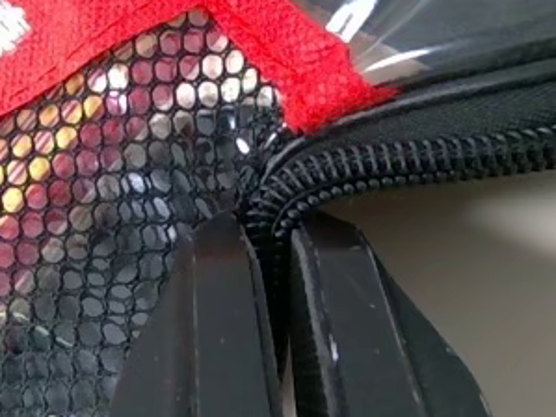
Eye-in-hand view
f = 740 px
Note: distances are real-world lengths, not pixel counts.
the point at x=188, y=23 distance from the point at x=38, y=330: 5 cm.
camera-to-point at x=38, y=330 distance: 11 cm.
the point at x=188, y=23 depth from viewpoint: 10 cm.
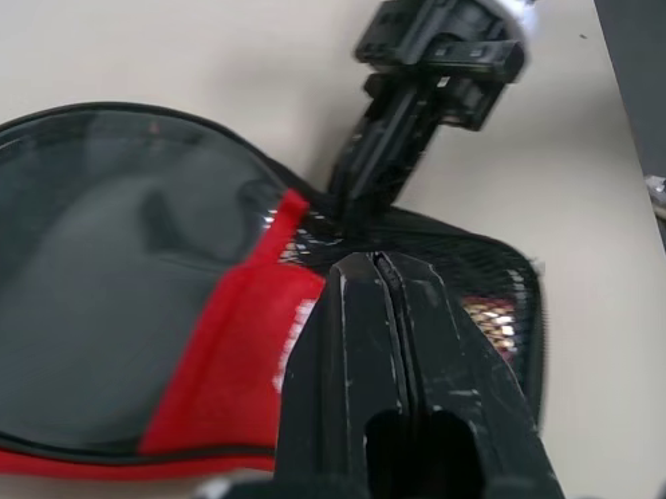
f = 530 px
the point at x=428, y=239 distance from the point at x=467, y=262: 2 cm.
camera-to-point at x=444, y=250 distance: 22 cm.
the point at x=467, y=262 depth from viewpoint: 22 cm.
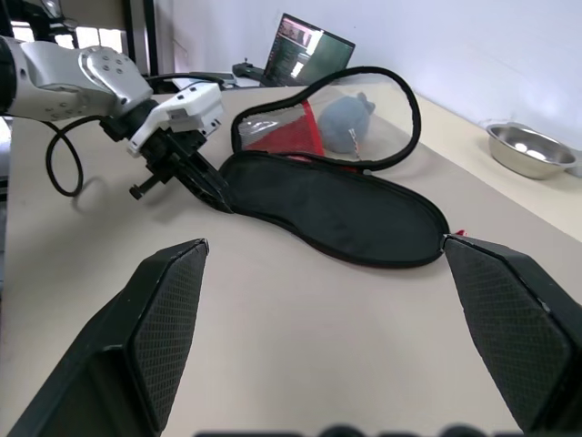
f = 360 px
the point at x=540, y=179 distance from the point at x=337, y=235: 45 cm.
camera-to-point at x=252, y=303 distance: 30 cm.
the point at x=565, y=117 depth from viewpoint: 66 cm.
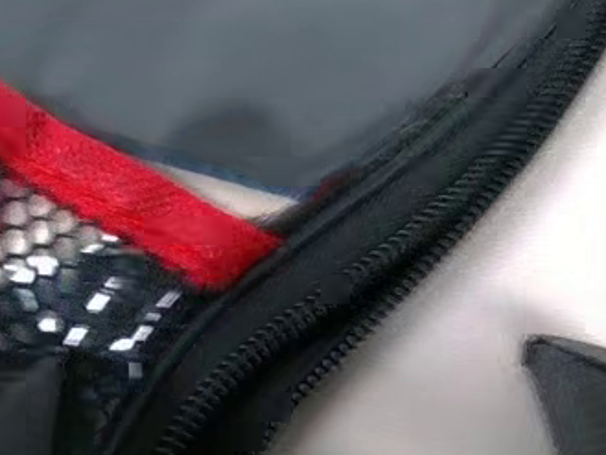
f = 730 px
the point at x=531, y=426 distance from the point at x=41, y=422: 7 cm.
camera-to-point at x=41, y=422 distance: 9 cm.
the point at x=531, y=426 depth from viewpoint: 11 cm.
